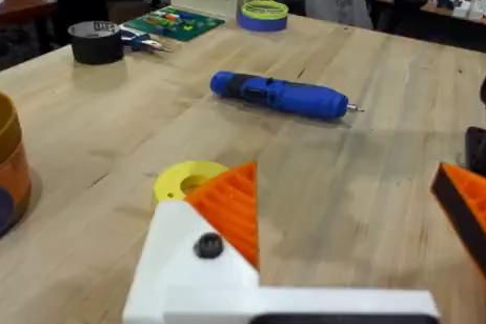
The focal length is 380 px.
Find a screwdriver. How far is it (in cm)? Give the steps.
Location: (312, 101)
Endpoints: (211, 84), (360, 109)
Size in pixels = √((360 − 211)² + (109 − 84)²) = 151 px
Physical size ≈ 23.4 cm
Depth = focal length × physical size / size in pixels = 380 × 23.4 / 151 = 58.9 cm
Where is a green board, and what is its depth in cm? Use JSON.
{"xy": [186, 24], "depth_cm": 85.7}
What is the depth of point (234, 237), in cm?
14.6
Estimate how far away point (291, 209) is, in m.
0.408
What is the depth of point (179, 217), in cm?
14.5
